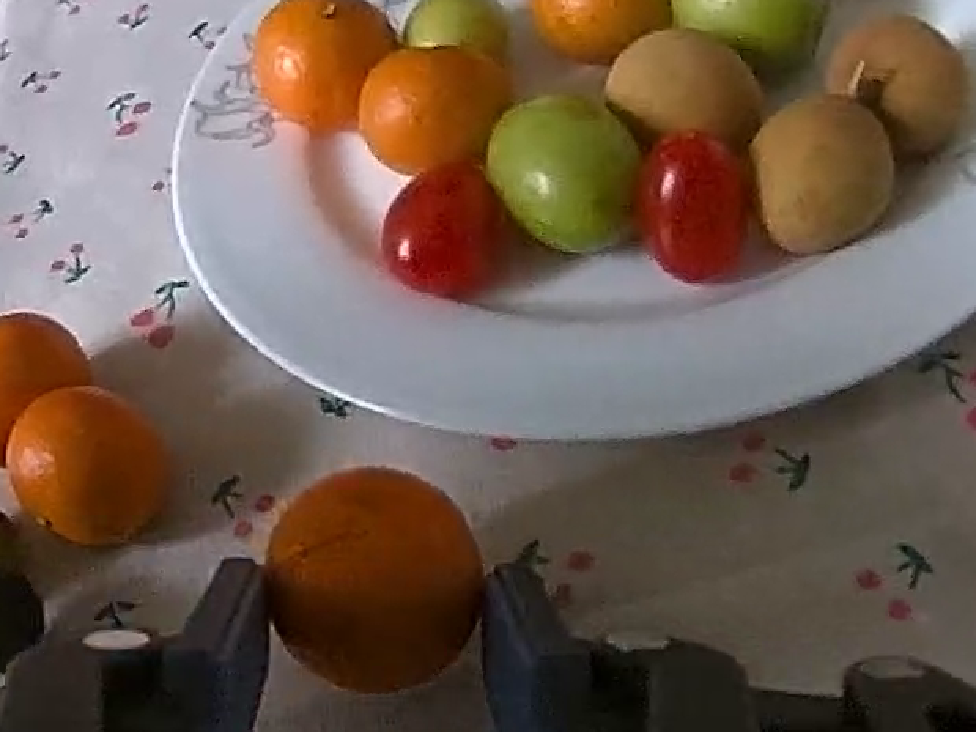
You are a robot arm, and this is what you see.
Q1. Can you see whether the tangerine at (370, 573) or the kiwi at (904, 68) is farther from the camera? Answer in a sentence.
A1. Between the tangerine at (370, 573) and the kiwi at (904, 68), the more distant from the lens is the kiwi.

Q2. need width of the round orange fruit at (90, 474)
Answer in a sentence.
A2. The span of the round orange fruit at (90, 474) from edge to edge is 0.031 m.

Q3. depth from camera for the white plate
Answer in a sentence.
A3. Along the camera's viewing axis, the white plate is 0.203 m out.

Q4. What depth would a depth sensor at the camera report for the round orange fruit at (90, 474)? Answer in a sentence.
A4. The camera is separated from the round orange fruit at (90, 474) by 0.206 m.

